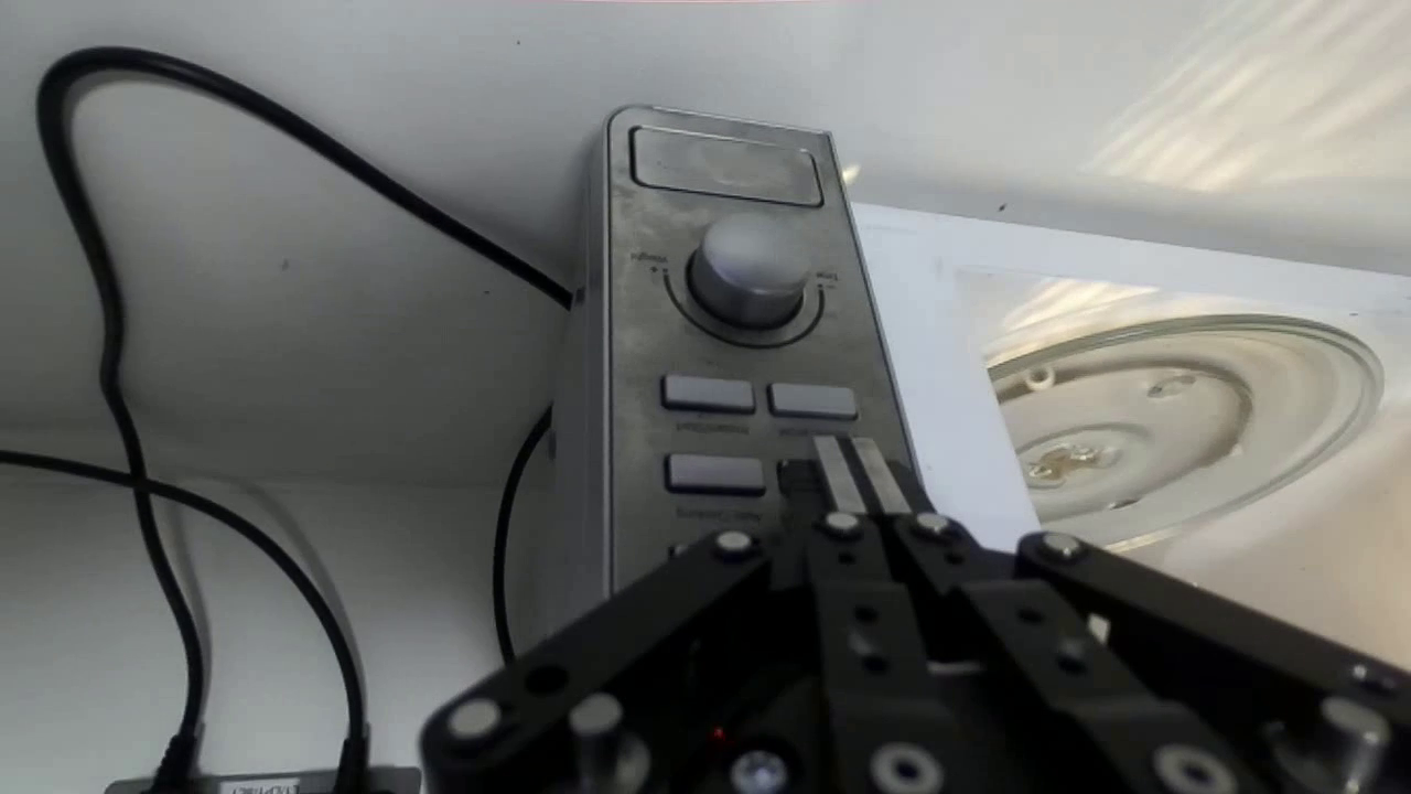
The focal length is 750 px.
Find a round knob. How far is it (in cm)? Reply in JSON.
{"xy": [749, 271], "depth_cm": 19.6}
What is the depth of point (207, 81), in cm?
23.6
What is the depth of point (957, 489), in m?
0.219
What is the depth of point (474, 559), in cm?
46.1
